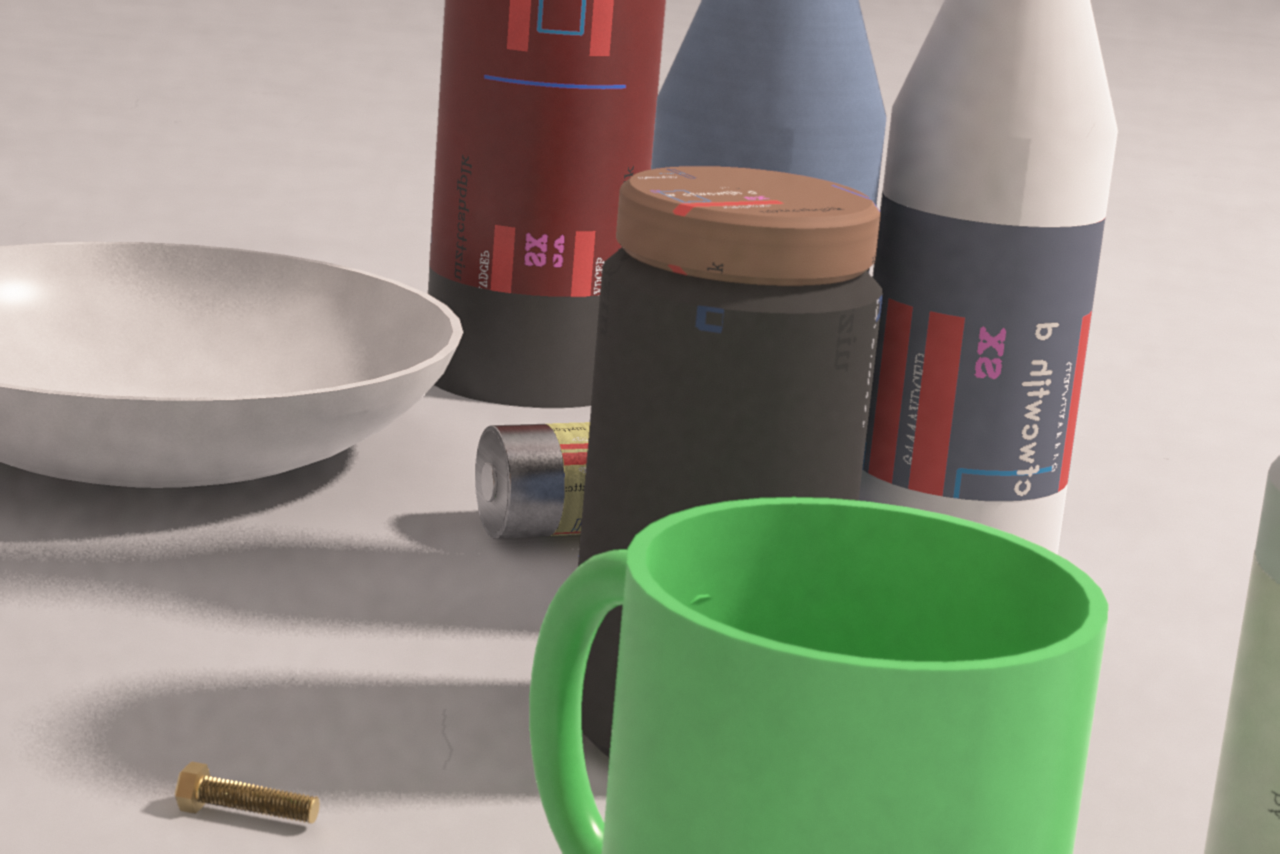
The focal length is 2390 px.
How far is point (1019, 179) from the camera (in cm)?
61.2
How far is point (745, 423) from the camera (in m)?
0.52
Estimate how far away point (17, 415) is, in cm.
65.6
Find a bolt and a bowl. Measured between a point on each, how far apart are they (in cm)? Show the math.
Bolt: at (240, 796), depth ~ 50.8 cm
Bowl: at (202, 349), depth ~ 81.4 cm
Difference in the image plane ~ 12.3 cm
Depth difference = 81.4 - 50.8 = 30.6 cm
Total distance = sqrt(difference in the image plane**2 + depth difference**2) = sqrt(12.3**2 + 30.6**2) = 33.0 cm
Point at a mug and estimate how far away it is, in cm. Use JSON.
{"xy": [818, 720], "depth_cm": 35.8}
